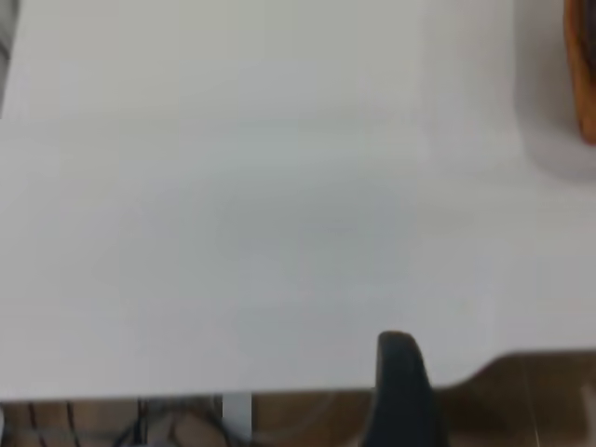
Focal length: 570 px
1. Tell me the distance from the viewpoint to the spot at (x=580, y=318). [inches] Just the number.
18.1
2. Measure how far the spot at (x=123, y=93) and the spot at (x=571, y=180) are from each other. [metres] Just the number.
0.413
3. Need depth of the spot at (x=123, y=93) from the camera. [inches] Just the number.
21.3
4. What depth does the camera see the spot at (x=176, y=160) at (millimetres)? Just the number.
518
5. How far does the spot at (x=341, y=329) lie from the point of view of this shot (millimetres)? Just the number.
461
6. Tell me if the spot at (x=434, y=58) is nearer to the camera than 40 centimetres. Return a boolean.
false
